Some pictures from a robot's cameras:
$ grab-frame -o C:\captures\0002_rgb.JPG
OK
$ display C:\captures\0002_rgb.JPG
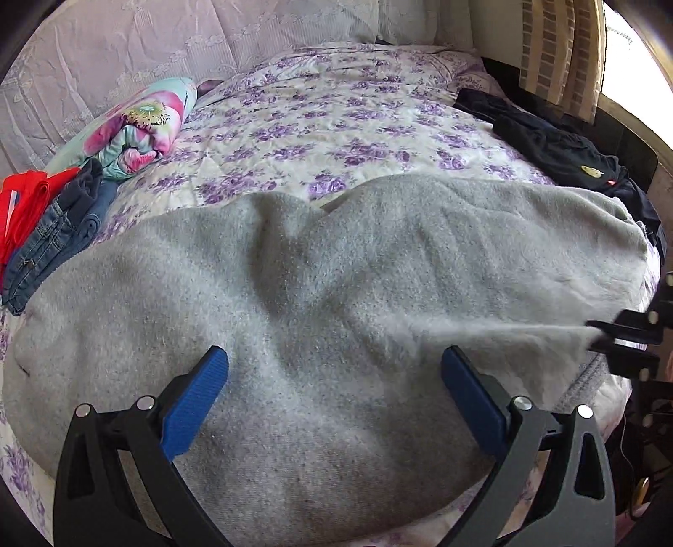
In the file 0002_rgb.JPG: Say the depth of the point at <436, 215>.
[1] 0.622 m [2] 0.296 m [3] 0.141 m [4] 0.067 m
[3]
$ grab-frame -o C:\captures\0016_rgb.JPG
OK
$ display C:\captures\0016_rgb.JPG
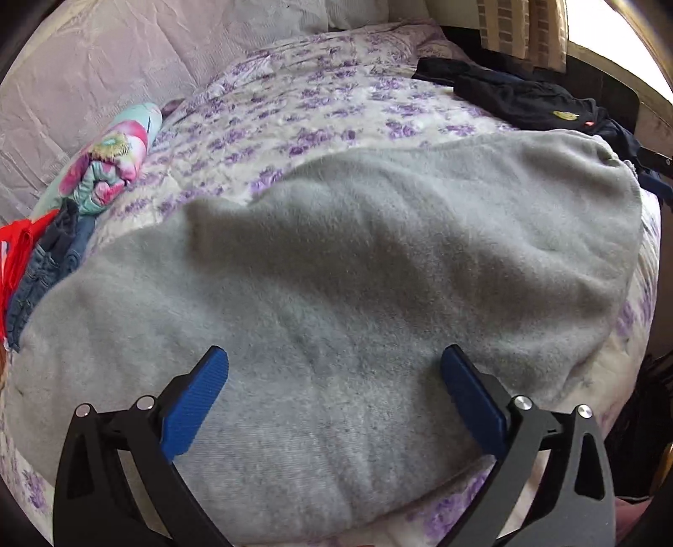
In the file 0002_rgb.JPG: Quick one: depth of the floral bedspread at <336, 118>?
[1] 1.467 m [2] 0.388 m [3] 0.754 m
[2]
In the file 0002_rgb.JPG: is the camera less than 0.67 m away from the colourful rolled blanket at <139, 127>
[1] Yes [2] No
[1]
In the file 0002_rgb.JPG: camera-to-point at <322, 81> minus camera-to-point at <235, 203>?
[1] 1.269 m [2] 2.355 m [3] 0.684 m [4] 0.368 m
[4]
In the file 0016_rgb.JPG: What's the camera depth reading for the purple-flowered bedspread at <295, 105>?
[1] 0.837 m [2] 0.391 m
[2]
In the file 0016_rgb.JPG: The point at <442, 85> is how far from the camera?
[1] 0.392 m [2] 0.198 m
[1]
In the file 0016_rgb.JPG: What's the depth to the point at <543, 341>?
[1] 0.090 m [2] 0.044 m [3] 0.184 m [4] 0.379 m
[1]
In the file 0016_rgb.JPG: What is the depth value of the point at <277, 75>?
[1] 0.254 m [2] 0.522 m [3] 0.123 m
[2]
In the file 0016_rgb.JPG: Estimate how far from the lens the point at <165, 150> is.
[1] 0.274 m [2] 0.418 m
[2]
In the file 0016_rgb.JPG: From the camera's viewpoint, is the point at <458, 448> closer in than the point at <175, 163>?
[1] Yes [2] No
[1]
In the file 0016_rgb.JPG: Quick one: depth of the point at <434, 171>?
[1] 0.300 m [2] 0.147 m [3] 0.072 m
[2]
